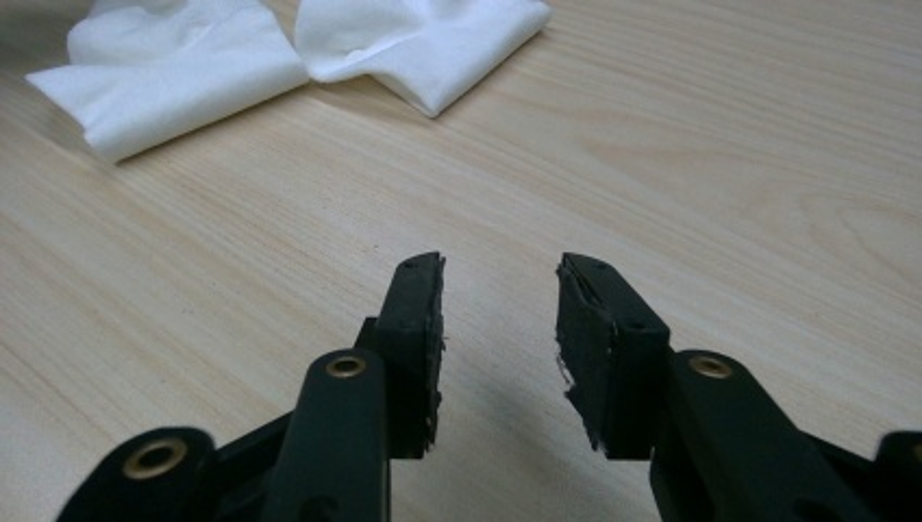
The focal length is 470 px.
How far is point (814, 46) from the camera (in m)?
0.22
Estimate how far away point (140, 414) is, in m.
0.12
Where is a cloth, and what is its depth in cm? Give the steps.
Pixel: (427, 44)
Endpoints: (303, 58), (505, 58)
Apparent size = 505 - 303 = 202 px
Physical size ≈ 8.3 cm
Depth = focal length × physical size / apparent size = 470 × 8.3 / 202 = 19.3 cm
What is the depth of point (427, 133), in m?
0.18
